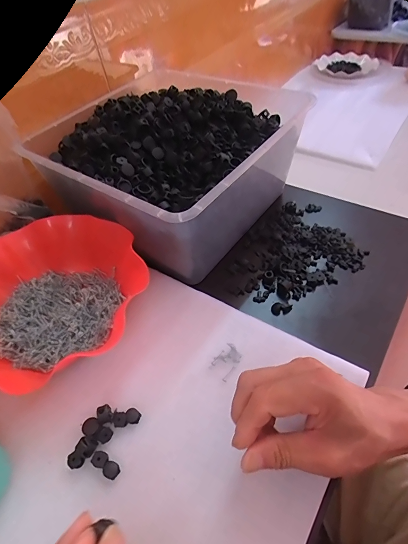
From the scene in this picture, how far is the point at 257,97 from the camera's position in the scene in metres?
0.477

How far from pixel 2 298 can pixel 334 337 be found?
39.6 cm

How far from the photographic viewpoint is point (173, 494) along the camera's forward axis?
281 millimetres

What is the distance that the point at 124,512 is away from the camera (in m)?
0.272

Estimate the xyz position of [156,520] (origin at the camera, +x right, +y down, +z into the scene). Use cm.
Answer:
(-3.8, 20.4, 26.8)

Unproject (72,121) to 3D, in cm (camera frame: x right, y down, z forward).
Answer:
(-18.7, -21.3, 46.7)

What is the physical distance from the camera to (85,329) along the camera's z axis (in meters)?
0.367

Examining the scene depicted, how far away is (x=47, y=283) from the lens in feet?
1.378

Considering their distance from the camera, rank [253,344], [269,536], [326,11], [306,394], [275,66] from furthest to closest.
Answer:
1. [275,66]
2. [326,11]
3. [253,344]
4. [269,536]
5. [306,394]

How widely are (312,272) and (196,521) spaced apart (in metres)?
0.292

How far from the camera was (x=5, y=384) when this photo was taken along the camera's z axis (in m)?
0.292

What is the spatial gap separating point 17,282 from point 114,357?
0.581ft

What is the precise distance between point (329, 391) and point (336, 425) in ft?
0.079

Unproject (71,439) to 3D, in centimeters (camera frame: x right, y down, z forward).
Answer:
(-12.6, 16.0, 31.4)

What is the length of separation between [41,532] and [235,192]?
0.366m

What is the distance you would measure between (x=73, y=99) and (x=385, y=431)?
21.66 inches

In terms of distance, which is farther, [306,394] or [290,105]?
[290,105]

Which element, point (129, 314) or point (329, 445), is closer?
point (329, 445)

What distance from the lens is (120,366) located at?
345 mm

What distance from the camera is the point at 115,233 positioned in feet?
1.334

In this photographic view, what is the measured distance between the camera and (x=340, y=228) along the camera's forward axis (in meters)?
0.464

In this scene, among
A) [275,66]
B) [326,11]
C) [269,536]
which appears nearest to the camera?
[269,536]

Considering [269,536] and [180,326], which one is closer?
[269,536]
